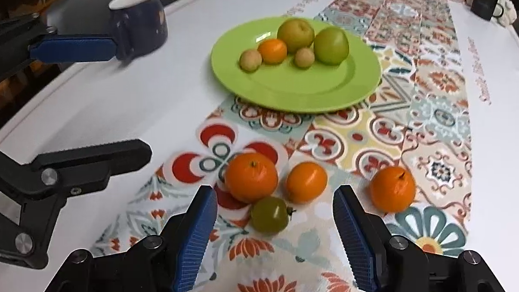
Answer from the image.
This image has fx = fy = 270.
the big green fruit at [332, 47] aperture needed (centimeters) ... 4.4
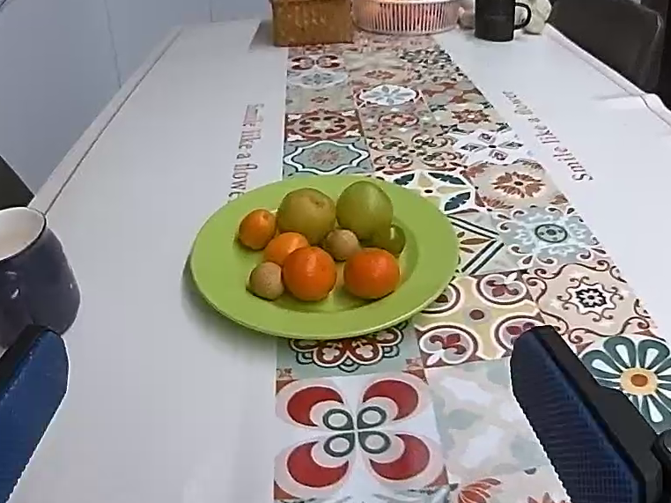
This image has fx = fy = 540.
the smooth orange at [306, 270] aperture needed (centimeters) ... 4.0
